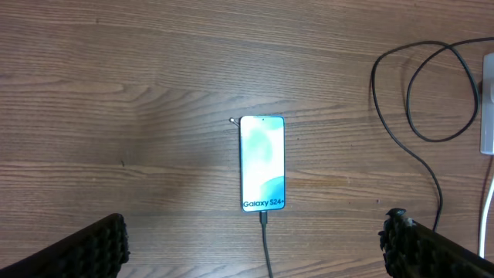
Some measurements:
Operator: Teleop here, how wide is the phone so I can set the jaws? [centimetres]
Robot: 7 centimeters
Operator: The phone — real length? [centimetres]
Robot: 16 centimeters
